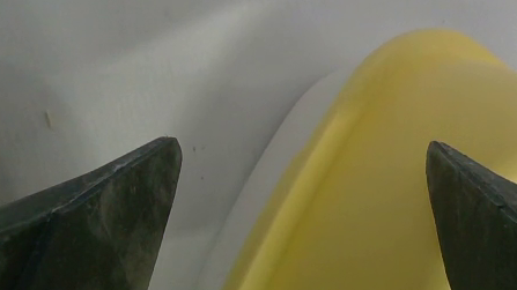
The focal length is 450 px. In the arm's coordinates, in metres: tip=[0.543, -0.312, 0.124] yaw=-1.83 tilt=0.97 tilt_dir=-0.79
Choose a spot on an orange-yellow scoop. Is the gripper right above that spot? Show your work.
Orange-yellow scoop: at (337, 285)
Going straight down, the gripper lands at: (204, 119)
Gap right in the picture ≈ 0.006 m
Gap up in the picture ≈ -0.048 m
Picture right, in the arm's axes = (cos(yaw), sin(yaw)) = (cos(-1.83), sin(-1.83)) = (-0.256, -0.967)
Picture up, in the arm's axes = (-sin(yaw), cos(yaw)) = (0.967, -0.256)
Move = gap right × picture right + gap up × picture up = 0.006 × (-0.256, -0.967) + (-0.048) × (0.967, -0.256) = (-0.048, 0.006) m
Goal = tip + move = (0.543, -0.312) + (-0.048, 0.006) = (0.495, -0.306) m
Distance to move = √((-0.048)² + 0.006²) = 0.048 m
Lined up (within 0.02 m)? 0.048 ≥ 0.02, so no
